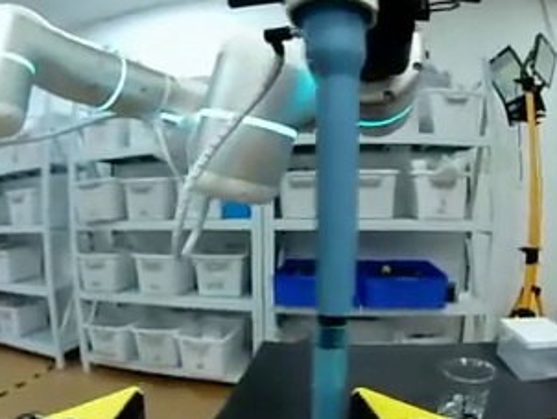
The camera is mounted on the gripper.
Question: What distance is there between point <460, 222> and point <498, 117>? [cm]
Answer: around 93.1 cm

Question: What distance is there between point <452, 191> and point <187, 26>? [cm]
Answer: around 208.6 cm

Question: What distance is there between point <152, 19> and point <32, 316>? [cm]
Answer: around 243.0 cm

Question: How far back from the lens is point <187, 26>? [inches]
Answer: around 100.7 in

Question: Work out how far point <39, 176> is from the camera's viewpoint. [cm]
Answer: around 261.1 cm

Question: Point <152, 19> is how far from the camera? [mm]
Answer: around 2611 mm

